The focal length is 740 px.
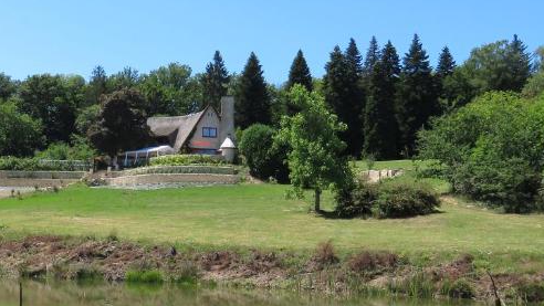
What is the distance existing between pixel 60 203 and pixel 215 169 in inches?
507

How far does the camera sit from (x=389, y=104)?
66472mm

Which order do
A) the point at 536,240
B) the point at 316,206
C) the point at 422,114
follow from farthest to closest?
the point at 422,114, the point at 316,206, the point at 536,240

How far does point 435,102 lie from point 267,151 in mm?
23771

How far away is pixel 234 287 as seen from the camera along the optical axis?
77.6 ft

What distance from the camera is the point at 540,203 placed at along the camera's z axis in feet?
111

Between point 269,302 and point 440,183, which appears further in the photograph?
point 440,183

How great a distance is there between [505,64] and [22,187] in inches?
2064

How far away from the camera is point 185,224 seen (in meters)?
31.7

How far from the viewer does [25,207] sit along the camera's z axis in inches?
1553

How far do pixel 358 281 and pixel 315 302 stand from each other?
223cm

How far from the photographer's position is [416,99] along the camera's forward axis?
217 ft

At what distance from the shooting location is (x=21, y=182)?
49842 mm

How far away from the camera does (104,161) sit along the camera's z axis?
63.5 metres

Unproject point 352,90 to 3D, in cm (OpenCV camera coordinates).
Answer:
(727, -570, 6877)

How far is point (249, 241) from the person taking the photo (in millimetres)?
27280

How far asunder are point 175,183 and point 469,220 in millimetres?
21989

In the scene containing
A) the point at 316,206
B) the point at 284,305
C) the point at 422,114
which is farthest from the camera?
the point at 422,114

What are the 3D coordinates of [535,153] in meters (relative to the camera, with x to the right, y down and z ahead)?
(12.54, 0.04, 36.21)

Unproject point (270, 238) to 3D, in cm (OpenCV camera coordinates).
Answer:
(-7, 325, 2805)

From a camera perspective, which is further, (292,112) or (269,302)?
(292,112)

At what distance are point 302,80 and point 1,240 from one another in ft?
151
